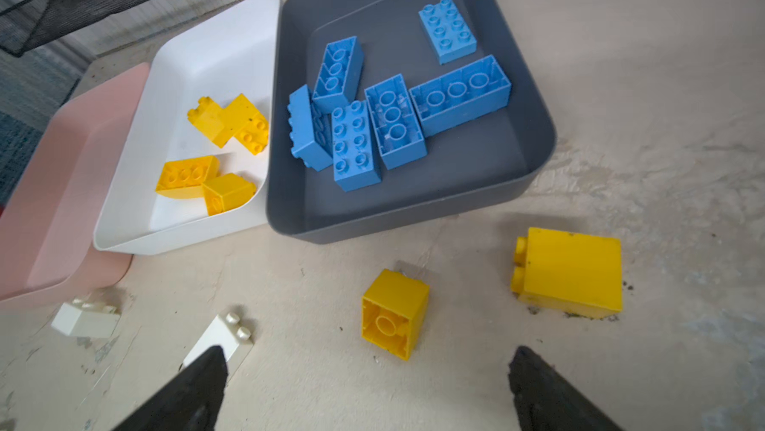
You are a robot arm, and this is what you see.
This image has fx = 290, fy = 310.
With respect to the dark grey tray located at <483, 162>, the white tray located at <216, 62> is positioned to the left in the frame.
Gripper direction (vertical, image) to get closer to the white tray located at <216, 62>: up.
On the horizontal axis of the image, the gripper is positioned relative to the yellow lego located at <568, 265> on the left.
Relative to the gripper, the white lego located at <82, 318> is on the left.
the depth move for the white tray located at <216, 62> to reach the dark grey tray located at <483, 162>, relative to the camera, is closer
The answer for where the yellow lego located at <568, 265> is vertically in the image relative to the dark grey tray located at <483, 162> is down.
